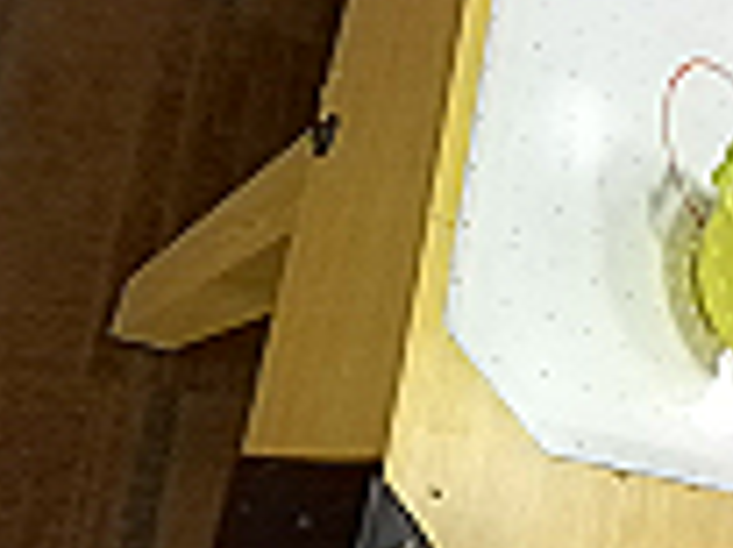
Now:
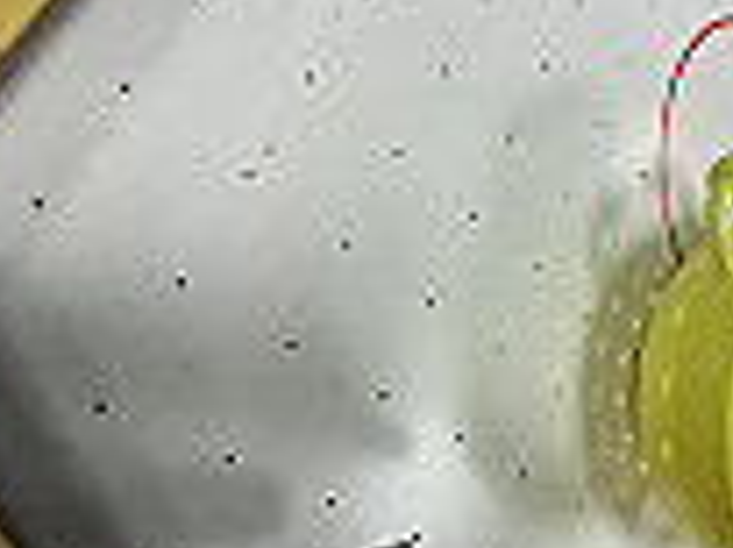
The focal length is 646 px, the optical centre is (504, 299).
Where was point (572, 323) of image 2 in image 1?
[656, 272]
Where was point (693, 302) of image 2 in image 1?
[722, 242]
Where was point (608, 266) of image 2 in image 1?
[663, 235]
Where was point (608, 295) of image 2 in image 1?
[667, 250]
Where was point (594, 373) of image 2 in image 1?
[674, 295]
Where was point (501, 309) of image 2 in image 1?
[623, 275]
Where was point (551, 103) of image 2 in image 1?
[612, 158]
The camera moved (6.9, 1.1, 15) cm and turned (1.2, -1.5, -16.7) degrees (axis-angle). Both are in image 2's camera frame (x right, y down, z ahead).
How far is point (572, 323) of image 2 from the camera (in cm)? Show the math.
Match in image 1: (656, 272)
Lens distortion: small
With the camera's turn undone = (656, 272) rotated by (-1.2, 1.5, 16.7) degrees = (673, 333)
Shift in x = 673 − 572 = 101 px
Pixels from centre = 673 − 504 = 169 px
Depth = (focal length × move right − pixels from centre × move ahead) / shift = (646 × 6.9 − 169 × 15) / 101 = (4457.4 − 2535) / 101 = 1922.4 / 101 = 19.0 cm
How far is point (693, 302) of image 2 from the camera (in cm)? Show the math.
Match in image 1: (722, 242)
Lens distortion: small
With the camera's turn undone = (722, 242) rotated by (-1.2, 1.5, 16.7) degrees = (746, 323)
Shift in x = 746 − 693 = 53 px
Pixels from centre = 746 − 504 = 242 px
Depth = (focal length × move right − pixels from centre × move ahead) / shift = (646 × 6.9 − 242 × 15) / 53 = (4457.4 − 3630) / 53 = 827.4 / 53 = 15.6 cm
